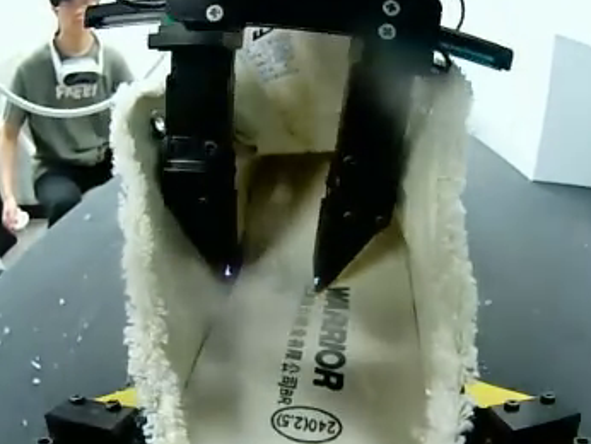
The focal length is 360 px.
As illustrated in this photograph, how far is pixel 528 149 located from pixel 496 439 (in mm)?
312

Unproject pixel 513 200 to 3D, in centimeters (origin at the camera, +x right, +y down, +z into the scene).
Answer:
(17.0, -2.0, 24.7)

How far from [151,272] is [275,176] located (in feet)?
0.338

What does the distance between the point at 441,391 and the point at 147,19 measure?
5.07 inches

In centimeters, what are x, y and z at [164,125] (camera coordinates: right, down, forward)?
(-4.2, -3.1, 10.8)

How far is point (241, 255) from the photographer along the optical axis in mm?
139

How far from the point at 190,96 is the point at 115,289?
116 millimetres

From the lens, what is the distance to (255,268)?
134mm

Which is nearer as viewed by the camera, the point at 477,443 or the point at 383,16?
the point at 477,443

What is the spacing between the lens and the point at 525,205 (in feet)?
0.780

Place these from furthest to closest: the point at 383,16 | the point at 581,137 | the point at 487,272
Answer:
the point at 581,137 → the point at 487,272 → the point at 383,16

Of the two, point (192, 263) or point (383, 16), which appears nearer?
point (383, 16)

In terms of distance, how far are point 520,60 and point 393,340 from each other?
0.326 meters

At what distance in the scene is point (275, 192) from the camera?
17.0 cm

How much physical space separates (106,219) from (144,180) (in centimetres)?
17.0

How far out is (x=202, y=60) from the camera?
98 mm

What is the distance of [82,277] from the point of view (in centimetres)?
17.9

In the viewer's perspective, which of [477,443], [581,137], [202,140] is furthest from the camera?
[581,137]

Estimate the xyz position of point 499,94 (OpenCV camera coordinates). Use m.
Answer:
(0.221, -0.146, 0.335)

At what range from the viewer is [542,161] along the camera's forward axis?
27.2 cm

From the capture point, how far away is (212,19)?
0.089 metres

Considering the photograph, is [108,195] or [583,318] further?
[108,195]

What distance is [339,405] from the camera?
85 millimetres
